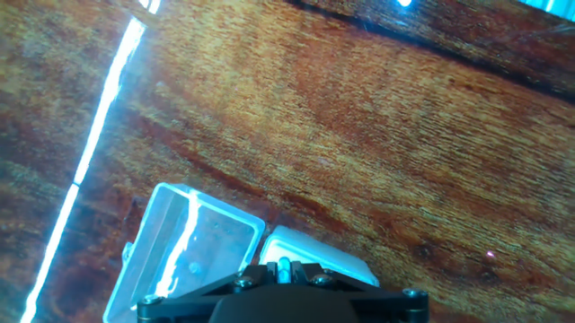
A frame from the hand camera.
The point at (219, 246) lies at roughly 35 centimetres from the camera.
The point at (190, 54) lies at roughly 34 centimetres from the camera.
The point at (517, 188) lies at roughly 34 centimetres from the camera.
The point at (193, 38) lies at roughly 34 centimetres from the camera.
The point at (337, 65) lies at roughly 34 centimetres from the camera.
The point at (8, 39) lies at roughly 35 centimetres from the camera.
